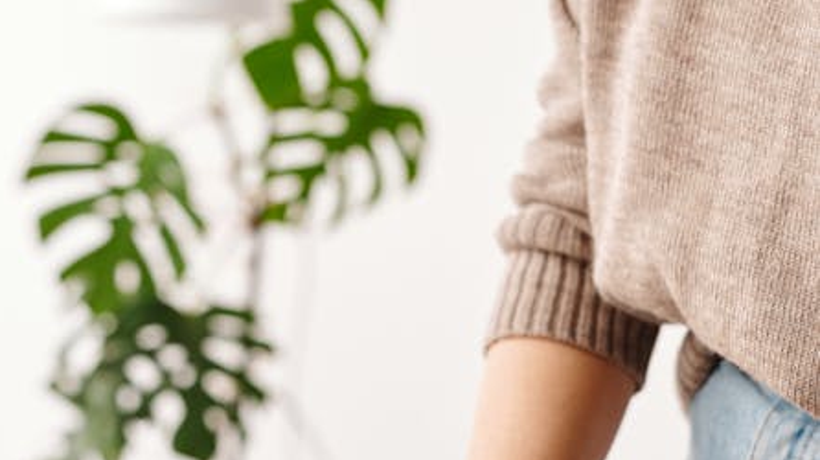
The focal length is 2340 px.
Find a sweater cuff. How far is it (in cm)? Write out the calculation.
Location: (567, 311)
Edges: (502, 280), (649, 352)
Size in the image = sqrt((649 - 502)^2 + (352 - 280)^2) = 164 px
Actual size ≈ 10.8 cm
Depth = focal length * actual size / size in the image = 2340 * 10.8 / 164 = 154.1 cm
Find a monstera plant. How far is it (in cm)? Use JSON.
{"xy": [162, 300], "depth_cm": 286.0}
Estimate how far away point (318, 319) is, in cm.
366.1
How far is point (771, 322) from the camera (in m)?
1.37
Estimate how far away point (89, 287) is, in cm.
277.7
